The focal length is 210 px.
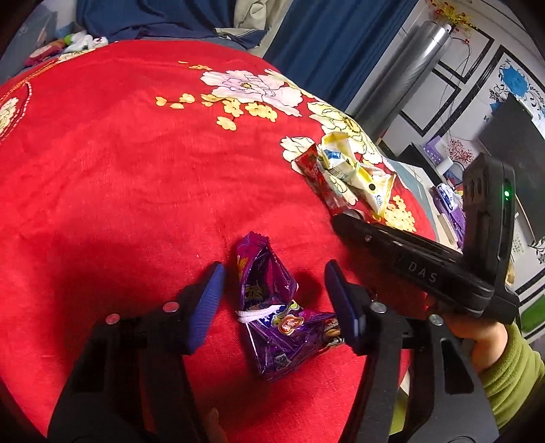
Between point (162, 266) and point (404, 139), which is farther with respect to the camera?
point (404, 139)

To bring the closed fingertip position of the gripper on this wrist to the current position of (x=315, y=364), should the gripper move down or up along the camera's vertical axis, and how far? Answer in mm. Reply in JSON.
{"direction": "down", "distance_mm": 51}

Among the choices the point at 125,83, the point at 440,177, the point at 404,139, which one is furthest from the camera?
the point at 404,139

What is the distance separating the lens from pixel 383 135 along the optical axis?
2.17 meters

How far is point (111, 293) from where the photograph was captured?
0.07 meters

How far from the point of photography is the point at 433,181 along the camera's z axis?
1.46 metres

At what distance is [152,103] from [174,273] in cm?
16.5

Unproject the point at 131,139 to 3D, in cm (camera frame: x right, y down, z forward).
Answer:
(-10.7, -5.9, 12.5)

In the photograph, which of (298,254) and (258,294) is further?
(298,254)

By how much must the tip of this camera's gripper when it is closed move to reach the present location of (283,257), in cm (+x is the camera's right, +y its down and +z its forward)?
(0.7, -0.9, 0.2)

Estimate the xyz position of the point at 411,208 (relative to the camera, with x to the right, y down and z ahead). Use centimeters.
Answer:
(21.5, -1.3, 27.3)

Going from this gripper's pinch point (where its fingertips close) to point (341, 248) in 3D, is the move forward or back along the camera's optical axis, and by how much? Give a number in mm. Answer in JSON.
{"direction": "forward", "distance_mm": 28}

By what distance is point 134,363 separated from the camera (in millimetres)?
50

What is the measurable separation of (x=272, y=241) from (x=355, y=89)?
2.31 meters

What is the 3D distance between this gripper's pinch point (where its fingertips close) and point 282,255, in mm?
13

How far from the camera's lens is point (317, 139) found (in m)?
0.27

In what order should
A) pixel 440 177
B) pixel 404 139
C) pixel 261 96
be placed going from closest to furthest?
pixel 261 96 < pixel 440 177 < pixel 404 139

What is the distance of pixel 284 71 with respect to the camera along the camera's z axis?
58.29 inches

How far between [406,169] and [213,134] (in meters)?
1.09

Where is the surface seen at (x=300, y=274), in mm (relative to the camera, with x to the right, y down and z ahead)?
(18, 37, 130)

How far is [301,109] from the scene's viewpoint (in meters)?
0.30

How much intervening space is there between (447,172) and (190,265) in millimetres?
2340

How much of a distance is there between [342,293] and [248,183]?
0.353ft

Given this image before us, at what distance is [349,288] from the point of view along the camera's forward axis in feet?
0.29

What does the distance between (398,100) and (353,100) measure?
0.53 meters

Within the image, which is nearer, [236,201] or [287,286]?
[287,286]

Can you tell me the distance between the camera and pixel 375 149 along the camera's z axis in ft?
1.06
